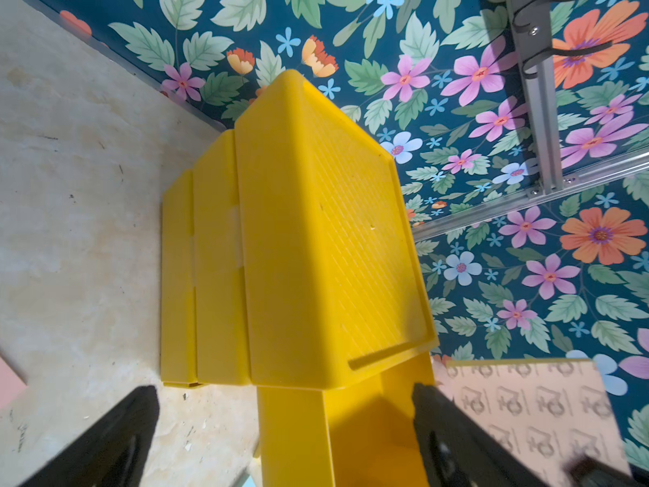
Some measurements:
**Question:** Okay, the surface at (231, 44) versus the surface at (604, 217): which one's closer to the camera?
**Answer:** surface at (231, 44)

**Question:** Okay, the surface at (299, 236) versus the surface at (474, 207): which one's closer to the camera?
**Answer:** surface at (299, 236)

**Question:** Okay, the surface at (350, 235) versus the surface at (588, 70): which one's closer to the camera?
**Answer:** surface at (350, 235)

**Question:** distance camera the surface at (391, 76)
Report lengths in inches. Leave out the unit.
**Answer:** 17.1

**Question:** Taking depth into account, what's the distance between the surface at (588, 70) and the surface at (231, 44)? Report lengths in inches. Leave out the unit.
**Answer:** 20.9

